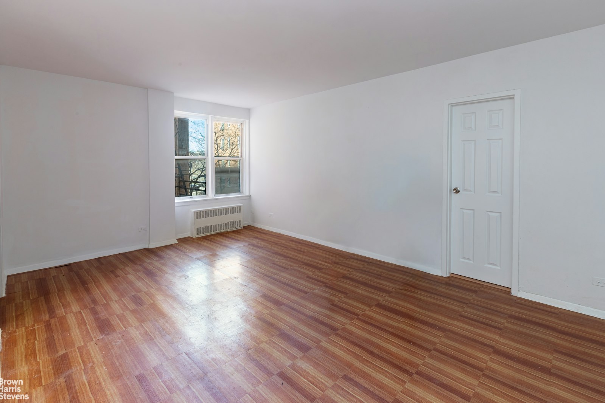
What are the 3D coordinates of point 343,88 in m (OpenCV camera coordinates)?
(0.67, -1.83, 4.54)

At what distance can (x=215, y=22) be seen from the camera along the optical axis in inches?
98.3

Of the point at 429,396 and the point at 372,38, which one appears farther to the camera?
the point at 372,38

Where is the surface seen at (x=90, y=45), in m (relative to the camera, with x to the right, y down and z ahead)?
(-2.24, -1.65, 2.97)

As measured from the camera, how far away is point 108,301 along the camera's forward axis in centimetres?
297

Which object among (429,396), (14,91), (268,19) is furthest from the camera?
(14,91)

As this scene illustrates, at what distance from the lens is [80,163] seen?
4.14 metres

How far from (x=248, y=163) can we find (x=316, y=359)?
5130mm

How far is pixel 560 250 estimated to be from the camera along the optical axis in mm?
2852

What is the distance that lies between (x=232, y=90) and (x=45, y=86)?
251cm

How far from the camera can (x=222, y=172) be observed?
6246 millimetres

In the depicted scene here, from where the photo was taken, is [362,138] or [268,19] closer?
[268,19]

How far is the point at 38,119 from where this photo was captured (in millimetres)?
3781

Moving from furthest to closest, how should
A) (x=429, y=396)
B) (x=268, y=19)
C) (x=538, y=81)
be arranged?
1. (x=538, y=81)
2. (x=268, y=19)
3. (x=429, y=396)

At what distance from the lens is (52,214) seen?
395cm

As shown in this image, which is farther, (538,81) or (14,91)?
(14,91)

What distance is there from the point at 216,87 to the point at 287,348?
4.05 m

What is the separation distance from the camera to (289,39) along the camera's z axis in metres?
2.83

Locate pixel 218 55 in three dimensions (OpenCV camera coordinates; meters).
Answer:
(-0.97, -1.68, 3.23)

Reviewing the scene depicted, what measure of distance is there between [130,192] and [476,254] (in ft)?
17.1

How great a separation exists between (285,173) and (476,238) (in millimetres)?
3526

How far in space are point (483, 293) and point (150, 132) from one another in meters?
5.39

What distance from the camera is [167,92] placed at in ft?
16.1
